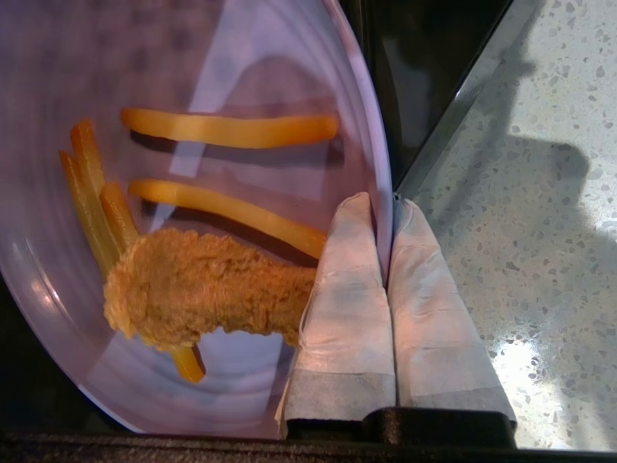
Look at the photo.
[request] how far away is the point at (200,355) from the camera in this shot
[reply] 188 millimeters
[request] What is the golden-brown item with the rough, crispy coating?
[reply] A piece of fried chicken
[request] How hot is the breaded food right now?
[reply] Can't tell from the photo
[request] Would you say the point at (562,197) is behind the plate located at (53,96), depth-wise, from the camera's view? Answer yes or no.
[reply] no
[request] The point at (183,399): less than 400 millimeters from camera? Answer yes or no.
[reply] yes
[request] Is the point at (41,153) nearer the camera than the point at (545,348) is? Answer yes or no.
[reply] no
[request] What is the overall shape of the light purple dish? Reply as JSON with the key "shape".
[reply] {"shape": "round"}
